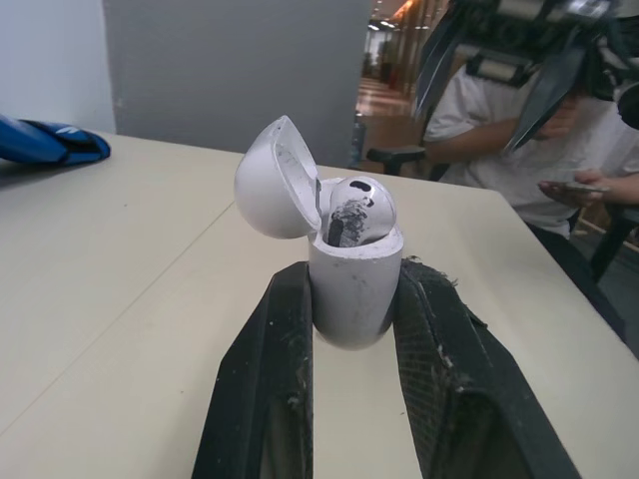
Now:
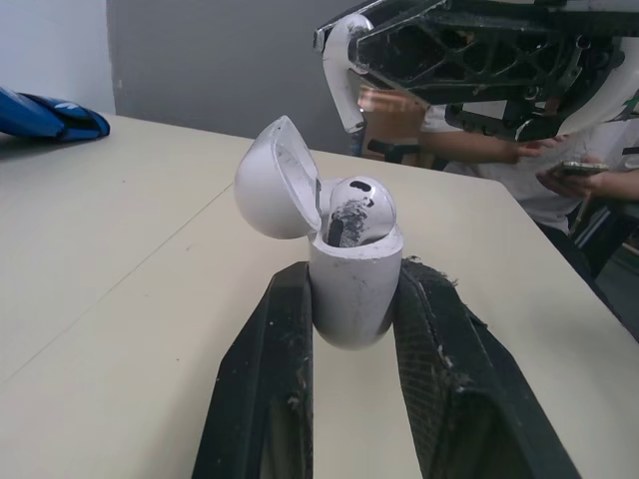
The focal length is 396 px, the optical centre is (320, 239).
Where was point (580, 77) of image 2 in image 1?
moved
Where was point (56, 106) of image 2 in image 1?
[57, 131]
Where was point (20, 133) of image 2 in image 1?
[22, 159]
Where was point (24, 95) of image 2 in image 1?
[26, 121]
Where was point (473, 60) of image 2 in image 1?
moved
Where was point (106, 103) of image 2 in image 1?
[106, 122]
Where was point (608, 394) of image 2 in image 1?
[612, 414]
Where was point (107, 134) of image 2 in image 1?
[108, 156]
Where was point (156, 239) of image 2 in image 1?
[159, 265]
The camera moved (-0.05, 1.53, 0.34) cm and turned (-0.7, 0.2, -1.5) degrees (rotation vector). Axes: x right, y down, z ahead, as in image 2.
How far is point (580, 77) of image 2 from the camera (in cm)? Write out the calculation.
In image 1: it moved, so can't triangulate
Depth ~ 11.9 cm
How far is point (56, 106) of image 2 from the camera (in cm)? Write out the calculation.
In image 1: (57, 131)
Lens distortion: small
With the camera's turn undone = (57, 131) rotated by (0.7, -0.2, 1.5) degrees = (57, 119)
Shift in y = 119 - 106 = 13 px
Pixels from centre = 119 - 239 = -120 px
Depth = (focal length * move down - pixels from centre * move ahead) / shift = (396 * 1.53 - (-120) * 0.34) / 13 = (605.88 - (-40.8)) / 13 = 646.68 / 13 = 49.7 cm
